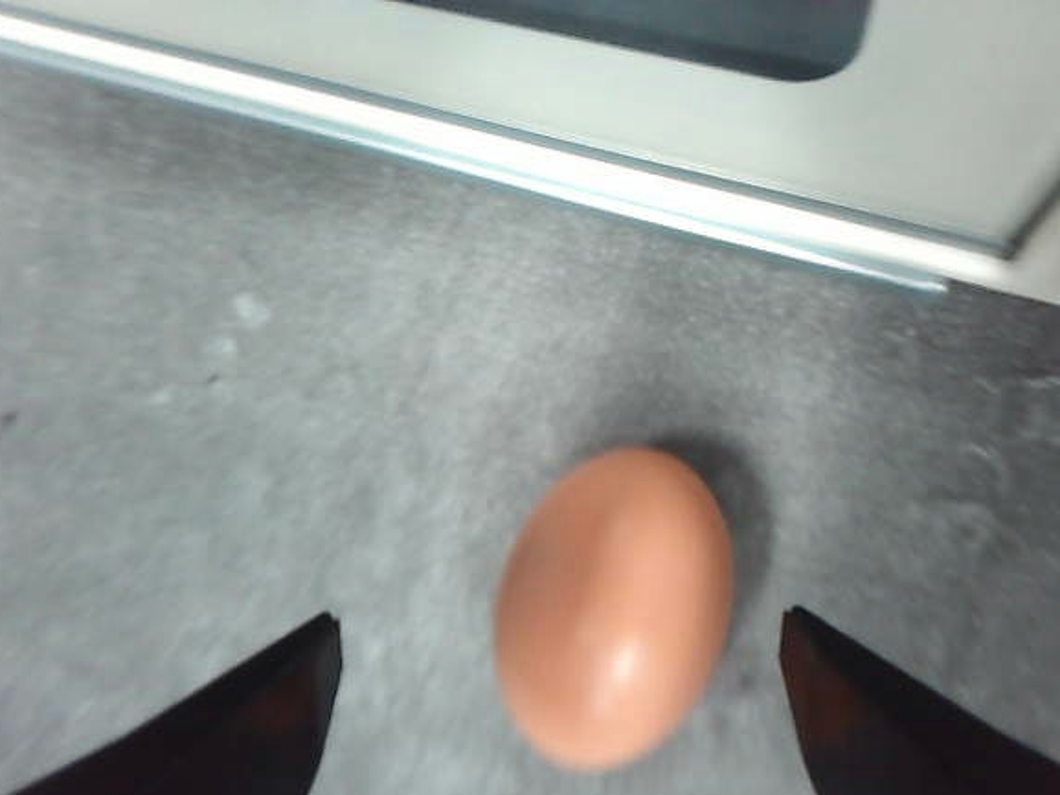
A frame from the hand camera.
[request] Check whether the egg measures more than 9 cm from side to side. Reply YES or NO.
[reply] NO
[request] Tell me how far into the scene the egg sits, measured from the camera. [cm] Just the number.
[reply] 14.6
